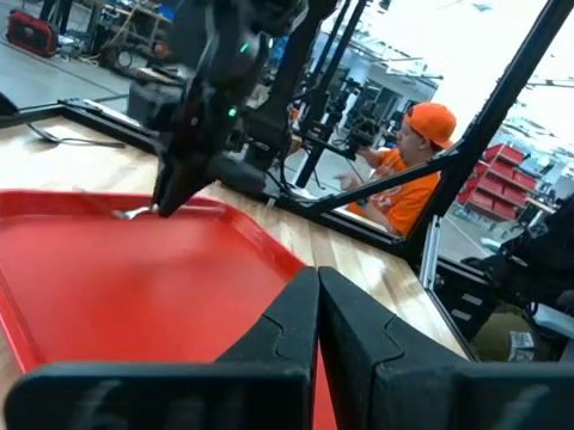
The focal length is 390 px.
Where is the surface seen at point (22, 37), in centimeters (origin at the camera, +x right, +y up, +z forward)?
(-303.5, 203.2, 438.4)

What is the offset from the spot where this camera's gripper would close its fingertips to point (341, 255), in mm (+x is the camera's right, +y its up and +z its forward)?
(88, -53, 592)

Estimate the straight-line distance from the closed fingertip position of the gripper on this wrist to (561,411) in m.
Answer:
0.075

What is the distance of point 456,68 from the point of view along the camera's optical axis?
4.224 m

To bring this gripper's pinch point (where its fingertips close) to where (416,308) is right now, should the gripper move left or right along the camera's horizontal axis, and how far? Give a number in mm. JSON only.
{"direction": "right", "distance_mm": 203}

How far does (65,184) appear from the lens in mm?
497

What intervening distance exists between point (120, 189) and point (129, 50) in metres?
5.270

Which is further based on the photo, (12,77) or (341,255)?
(12,77)

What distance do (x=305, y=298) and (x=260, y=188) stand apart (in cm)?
34.3

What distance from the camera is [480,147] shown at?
0.743 metres

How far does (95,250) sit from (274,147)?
0.407 meters

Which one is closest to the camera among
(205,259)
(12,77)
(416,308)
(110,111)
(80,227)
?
(80,227)

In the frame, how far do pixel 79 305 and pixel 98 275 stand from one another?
4.7cm

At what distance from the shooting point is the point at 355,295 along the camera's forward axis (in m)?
0.085

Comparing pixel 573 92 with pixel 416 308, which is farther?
pixel 573 92

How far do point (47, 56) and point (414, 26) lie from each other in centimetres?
423.9

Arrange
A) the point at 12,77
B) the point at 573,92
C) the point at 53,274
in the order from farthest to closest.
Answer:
the point at 573,92 > the point at 12,77 > the point at 53,274

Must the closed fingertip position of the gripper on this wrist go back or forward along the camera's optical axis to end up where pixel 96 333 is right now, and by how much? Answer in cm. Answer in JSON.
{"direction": "forward", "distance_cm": 20.0}

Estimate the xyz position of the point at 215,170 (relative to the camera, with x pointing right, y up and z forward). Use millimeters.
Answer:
(-73, 46, 398)

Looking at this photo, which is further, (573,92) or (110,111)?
(573,92)

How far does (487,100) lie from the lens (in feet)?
2.368

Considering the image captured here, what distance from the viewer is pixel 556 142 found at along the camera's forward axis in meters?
4.151

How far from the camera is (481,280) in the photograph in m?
0.867

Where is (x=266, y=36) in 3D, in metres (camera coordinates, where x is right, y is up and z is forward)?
(-0.020, 0.170, 0.369)

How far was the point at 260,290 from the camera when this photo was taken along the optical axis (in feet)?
1.529

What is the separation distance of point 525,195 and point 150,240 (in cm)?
462.0

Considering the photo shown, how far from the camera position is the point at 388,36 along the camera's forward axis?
4.279m
